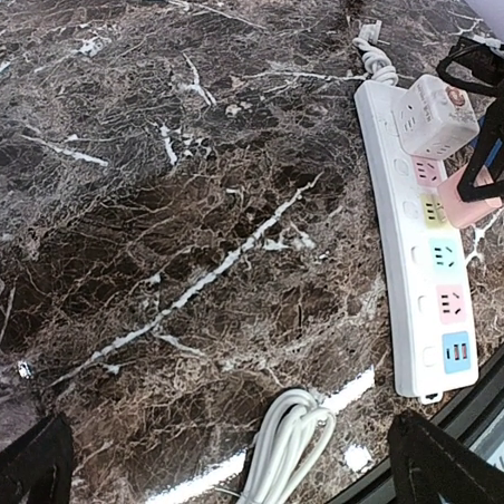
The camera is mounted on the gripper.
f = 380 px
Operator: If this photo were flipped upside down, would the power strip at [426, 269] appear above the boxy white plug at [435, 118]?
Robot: Yes
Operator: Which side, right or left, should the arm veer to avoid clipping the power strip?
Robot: Left
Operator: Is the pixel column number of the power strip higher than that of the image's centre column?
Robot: Yes
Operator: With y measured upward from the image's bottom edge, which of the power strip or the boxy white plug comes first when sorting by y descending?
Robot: The boxy white plug
